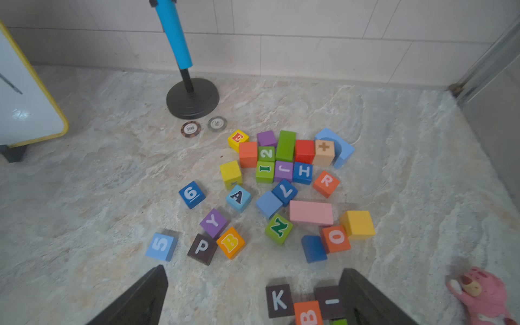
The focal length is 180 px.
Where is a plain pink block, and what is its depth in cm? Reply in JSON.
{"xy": [307, 212], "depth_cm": 26.7}
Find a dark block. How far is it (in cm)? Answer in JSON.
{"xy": [279, 292], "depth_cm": 22.1}
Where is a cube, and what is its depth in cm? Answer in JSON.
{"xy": [192, 194], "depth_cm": 29.1}
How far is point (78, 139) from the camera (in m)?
0.38
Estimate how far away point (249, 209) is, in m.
0.29
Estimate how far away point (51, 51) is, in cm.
50.9
